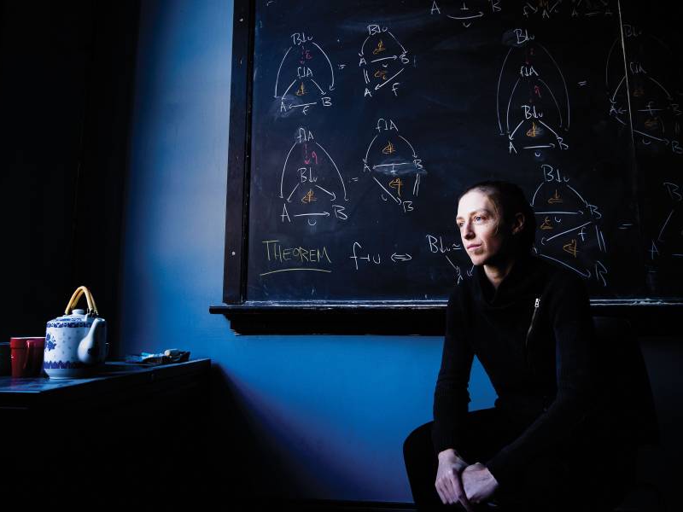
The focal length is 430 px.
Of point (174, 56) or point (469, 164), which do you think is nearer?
point (469, 164)

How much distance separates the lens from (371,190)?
78.2 inches

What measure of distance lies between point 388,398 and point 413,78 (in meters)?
1.48

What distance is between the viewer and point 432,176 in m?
1.95

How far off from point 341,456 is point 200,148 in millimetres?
1642

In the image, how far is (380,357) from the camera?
192cm

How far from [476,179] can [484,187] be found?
655mm

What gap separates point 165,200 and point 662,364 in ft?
7.81

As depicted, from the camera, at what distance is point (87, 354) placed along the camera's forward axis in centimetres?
132

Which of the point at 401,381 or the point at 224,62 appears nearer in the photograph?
the point at 401,381

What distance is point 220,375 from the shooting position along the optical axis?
2033 millimetres

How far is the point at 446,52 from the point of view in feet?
6.62

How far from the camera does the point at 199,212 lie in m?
2.16

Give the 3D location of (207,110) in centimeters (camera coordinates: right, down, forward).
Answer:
(-69, -75, 222)

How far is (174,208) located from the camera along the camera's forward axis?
2186 millimetres

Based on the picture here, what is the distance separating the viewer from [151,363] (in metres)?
1.75

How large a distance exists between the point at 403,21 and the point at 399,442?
1956 mm

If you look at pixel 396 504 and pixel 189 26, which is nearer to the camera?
pixel 396 504

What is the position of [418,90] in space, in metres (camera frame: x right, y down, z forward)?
(0.36, -0.78, 2.01)

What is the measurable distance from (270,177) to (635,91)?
169 centimetres

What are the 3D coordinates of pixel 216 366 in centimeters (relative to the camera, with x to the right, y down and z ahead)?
(-59, 53, 204)
